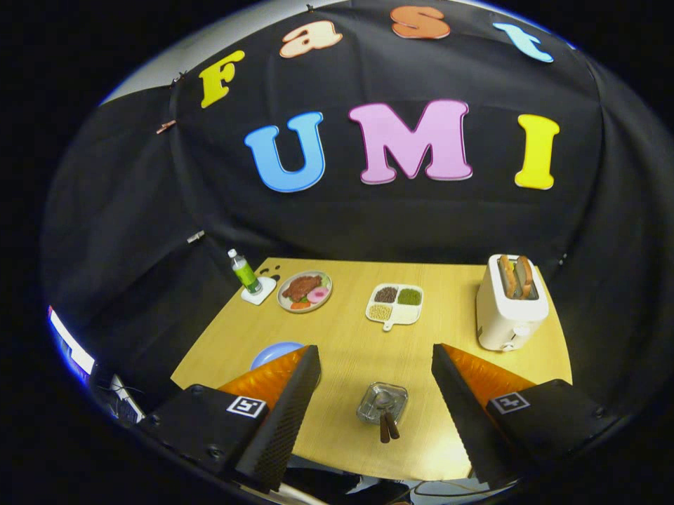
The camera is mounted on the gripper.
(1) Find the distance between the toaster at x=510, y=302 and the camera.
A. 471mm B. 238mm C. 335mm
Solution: C. 335mm
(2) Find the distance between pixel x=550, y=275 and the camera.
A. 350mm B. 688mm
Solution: B. 688mm
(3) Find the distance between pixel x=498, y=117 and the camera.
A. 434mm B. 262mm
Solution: A. 434mm
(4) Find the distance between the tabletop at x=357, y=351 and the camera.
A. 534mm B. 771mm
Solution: A. 534mm
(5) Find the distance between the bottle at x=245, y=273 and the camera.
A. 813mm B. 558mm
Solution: A. 813mm
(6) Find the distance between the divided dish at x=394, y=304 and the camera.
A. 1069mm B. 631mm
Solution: B. 631mm
